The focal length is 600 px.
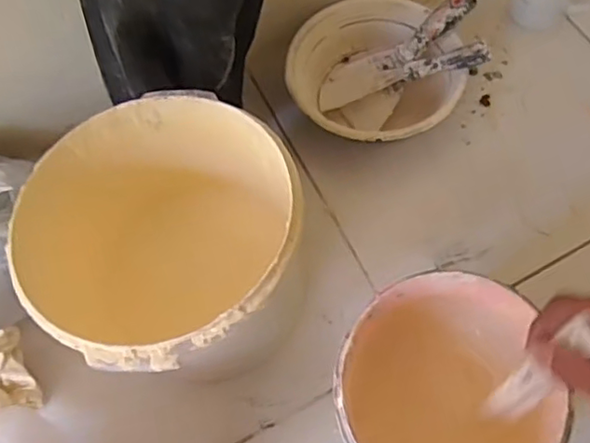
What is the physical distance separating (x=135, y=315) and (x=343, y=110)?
31.9 cm

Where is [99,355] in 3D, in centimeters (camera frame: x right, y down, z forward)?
(-12.7, 8.8, 42.7)

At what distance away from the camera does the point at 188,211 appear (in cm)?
58.2

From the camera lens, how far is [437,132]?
2.253 feet

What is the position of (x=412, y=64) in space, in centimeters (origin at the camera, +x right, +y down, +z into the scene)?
(13.3, -17.7, 65.7)

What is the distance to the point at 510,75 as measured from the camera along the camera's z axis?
0.71 meters

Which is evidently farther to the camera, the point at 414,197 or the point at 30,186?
the point at 414,197

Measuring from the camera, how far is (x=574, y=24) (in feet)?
2.38

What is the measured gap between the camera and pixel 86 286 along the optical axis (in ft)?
1.77

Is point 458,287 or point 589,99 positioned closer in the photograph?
point 458,287

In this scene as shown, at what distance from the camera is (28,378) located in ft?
1.94

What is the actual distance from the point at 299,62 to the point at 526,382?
1.410ft

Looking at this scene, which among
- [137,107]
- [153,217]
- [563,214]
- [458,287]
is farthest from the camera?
[563,214]

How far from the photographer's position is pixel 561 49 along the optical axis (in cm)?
71.9

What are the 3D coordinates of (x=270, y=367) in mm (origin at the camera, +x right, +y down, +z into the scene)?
(-20, 140, 600)

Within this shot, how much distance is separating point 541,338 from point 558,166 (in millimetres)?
354

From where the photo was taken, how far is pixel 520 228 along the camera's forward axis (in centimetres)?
62.7

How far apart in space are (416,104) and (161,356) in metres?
0.41

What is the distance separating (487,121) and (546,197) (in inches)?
4.56

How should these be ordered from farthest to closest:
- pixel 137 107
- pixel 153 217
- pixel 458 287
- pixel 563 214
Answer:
pixel 563 214
pixel 153 217
pixel 137 107
pixel 458 287

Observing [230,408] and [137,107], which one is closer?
[137,107]

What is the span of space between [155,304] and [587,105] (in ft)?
1.75

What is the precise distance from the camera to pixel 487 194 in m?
0.65
